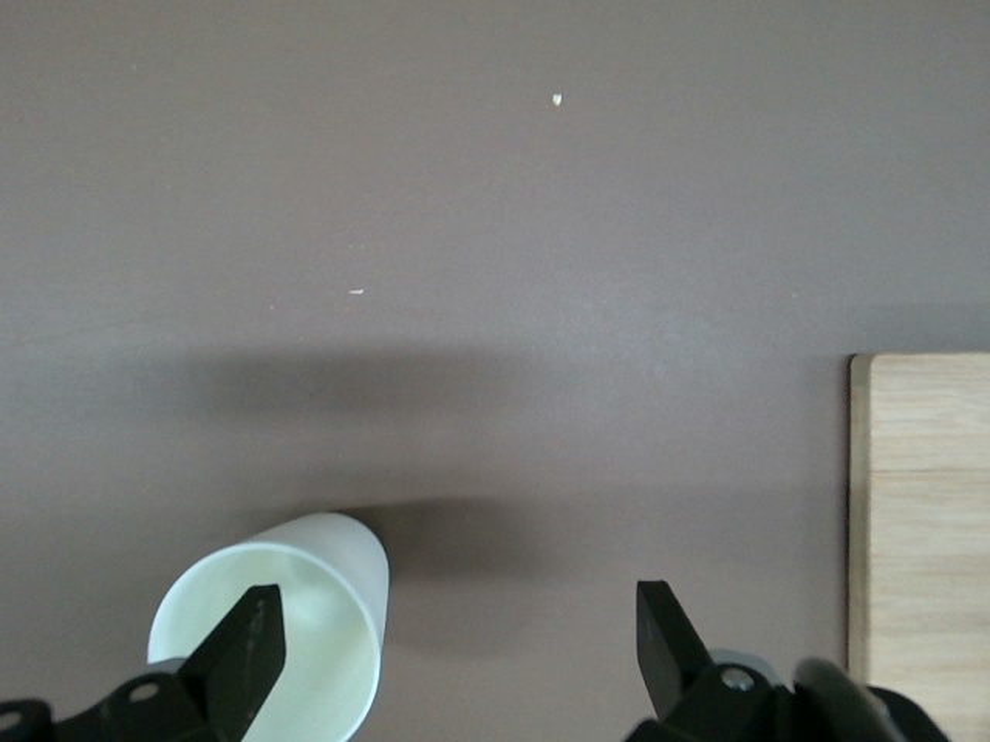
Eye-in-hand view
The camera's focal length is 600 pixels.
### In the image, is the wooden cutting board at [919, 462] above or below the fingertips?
Above.

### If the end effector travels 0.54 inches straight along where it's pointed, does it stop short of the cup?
Yes.

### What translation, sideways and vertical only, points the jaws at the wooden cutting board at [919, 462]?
7.8 inches to the right, 0.3 inches up.

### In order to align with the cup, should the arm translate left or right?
Left.

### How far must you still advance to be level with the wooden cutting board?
Approximately 3.8 inches.

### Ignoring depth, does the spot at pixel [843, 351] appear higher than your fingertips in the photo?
Yes.

